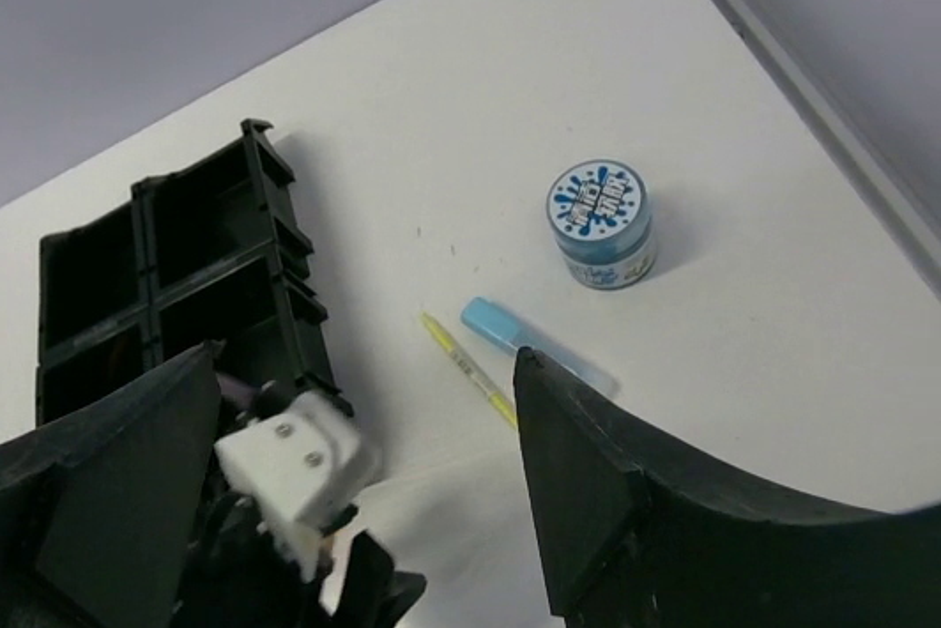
the blue-white tape roll breadth (millimetres) ... 63
the blue-white tape roll major axis length (millimetres) ... 88
distance between the yellow pen at [469, 370] and the blue-white tape roll at [602, 222] (millimetres) ... 142
sensor-to-yellow pen distance (millimetres) ... 502
